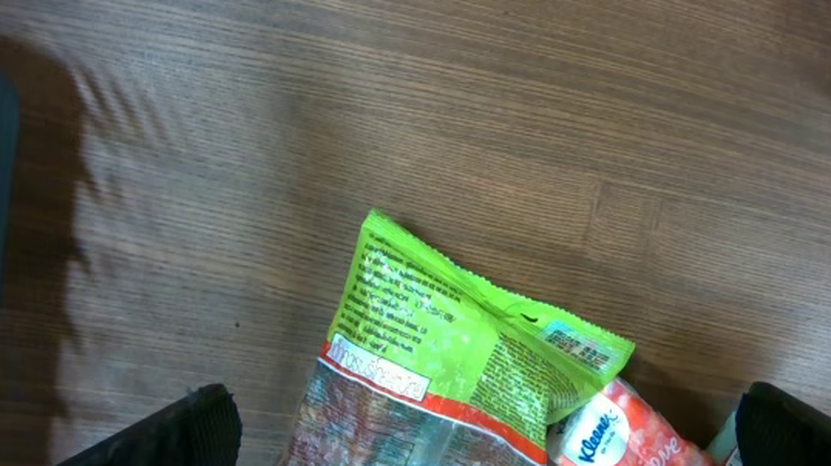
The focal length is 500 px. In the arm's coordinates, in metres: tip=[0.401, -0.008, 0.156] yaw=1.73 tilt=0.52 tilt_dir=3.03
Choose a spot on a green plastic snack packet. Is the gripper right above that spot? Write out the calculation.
Green plastic snack packet: pixel (461, 364)
Going straight down, the gripper lands at: (444, 321)
Offset right in the image ≈ 0.007 m
Offset up in the image ≈ -0.019 m
Image right, in the arm's axes = (cos(yaw), sin(yaw)) = (cos(1.73), sin(1.73)) = (-0.159, 0.987)
Image up, in the arm's axes = (-sin(yaw), cos(yaw)) = (-0.987, -0.159)
Move = offset right × image right + offset up × image up = 0.007 × (-0.159, 0.987) + (-0.019) × (-0.987, -0.159) = (0.018, 0.010) m
Goal = tip + move = (0.401, -0.008) + (0.018, 0.010) = (0.419, 0.002) m
Length of the move = √(0.018² + 0.010²) = 0.021 m
Lined up (within 0.02 m)? 0.021 ≥ 0.02, so no
